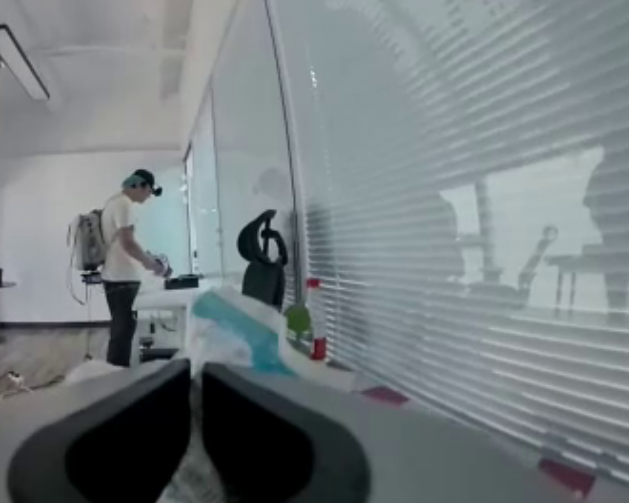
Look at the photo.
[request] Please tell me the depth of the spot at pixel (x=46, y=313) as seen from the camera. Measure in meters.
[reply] 2.63 metres
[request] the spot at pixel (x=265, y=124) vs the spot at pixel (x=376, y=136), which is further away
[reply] The spot at pixel (x=265, y=124)
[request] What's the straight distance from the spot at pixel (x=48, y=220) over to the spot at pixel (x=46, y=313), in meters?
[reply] 1.29 metres
